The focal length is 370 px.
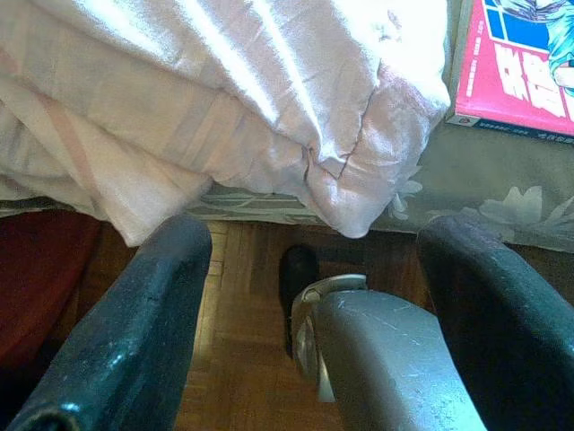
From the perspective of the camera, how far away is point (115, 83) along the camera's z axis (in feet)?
0.564

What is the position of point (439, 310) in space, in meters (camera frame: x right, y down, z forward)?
(0.038, 0.024, 0.092)

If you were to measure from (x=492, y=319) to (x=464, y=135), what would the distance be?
0.626 feet

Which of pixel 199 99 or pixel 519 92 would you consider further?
pixel 519 92

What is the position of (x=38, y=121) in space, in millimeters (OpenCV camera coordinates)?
(-136, -52, 196)

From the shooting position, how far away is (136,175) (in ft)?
0.694

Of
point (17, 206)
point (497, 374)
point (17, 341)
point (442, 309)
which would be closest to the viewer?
point (497, 374)

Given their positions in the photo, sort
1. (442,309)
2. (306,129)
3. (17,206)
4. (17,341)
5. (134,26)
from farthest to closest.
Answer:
(17,341), (17,206), (306,129), (134,26), (442,309)

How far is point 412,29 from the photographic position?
20.2cm

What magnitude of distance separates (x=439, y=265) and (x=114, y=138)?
0.182m

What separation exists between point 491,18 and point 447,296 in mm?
209

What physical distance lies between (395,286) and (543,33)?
19.53 inches

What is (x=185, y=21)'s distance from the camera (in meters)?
0.163

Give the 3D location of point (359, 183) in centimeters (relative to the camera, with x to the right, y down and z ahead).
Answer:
(4.4, -2.0, 22.4)

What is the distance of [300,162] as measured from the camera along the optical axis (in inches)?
8.27

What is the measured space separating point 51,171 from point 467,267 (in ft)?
0.759

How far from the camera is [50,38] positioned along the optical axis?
15.9 cm

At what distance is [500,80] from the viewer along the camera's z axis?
0.716 ft

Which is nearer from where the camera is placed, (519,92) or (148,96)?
(148,96)

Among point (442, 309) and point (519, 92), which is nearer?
point (442, 309)

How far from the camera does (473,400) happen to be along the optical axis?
7.7 centimetres

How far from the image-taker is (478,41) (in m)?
0.217

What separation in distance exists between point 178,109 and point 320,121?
0.246ft
